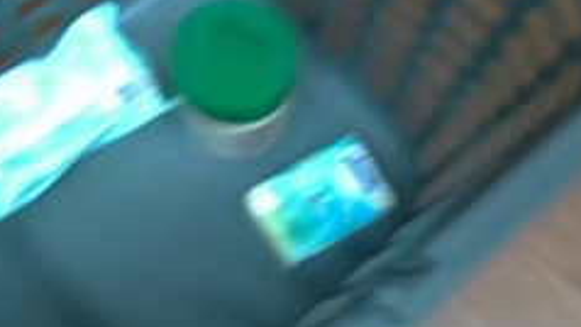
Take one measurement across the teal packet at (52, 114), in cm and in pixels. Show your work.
Physical size ≈ 6.5 cm
Edges: (22, 65), (78, 157)
Apparent size = √((78 - 22)² + (157 - 65)²) = 108 px
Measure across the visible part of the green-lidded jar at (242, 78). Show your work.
Physical size ≈ 6.5 cm
Edges: (172, 78), (296, 78)
Apparent size = 296 - 172 = 124 px
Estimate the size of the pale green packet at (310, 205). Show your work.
Physical size ≈ 7.7 cm
Edges: (264, 232), (377, 168)
Apparent size = √((377 - 264)² + (232 - 168)²) = 130 px
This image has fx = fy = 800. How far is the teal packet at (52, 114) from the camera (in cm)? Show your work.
Distance = focal length × physical size / apparent size = 800 × 6.5 / 108 = 48.1 cm
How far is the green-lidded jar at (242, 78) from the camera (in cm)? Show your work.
Distance = focal length × physical size / apparent size = 800 × 6.5 / 124 = 41.9 cm
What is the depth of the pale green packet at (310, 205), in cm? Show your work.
Distance = focal length × physical size / apparent size = 800 × 7.7 / 130 = 47.4 cm
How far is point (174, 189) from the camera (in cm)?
48.2
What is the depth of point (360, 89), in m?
0.501
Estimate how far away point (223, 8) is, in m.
0.424
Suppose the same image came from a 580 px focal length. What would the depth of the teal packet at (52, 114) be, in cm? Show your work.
Distance = focal length × physical size / apparent size = 580 × 6.5 / 108 = 34.9 cm
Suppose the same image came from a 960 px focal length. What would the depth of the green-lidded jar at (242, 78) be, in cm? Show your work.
Distance = focal length × physical size / apparent size = 960 × 6.5 / 124 = 50.3 cm
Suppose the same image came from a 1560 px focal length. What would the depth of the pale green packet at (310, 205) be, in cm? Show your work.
Distance = focal length × physical size / apparent size = 1560 × 7.7 / 130 = 92.4 cm
